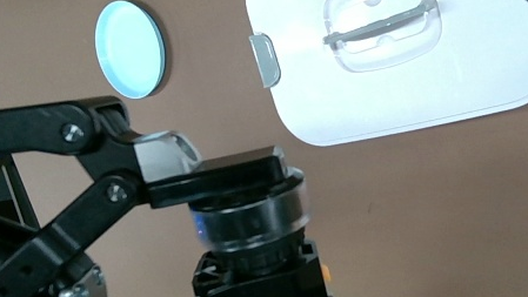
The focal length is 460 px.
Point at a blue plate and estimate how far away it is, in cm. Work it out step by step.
Pixel: (129, 45)
Opposite edges: (129, 2), (129, 98)
Span in the image = 98 - 2 = 96 px
Physical span ≈ 18.8 cm
Depth = focal length × physical span / span in the image = 460 × 18.8 / 96 = 90.1 cm
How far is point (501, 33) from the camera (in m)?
0.418
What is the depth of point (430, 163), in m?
0.654
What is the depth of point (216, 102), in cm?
82.6
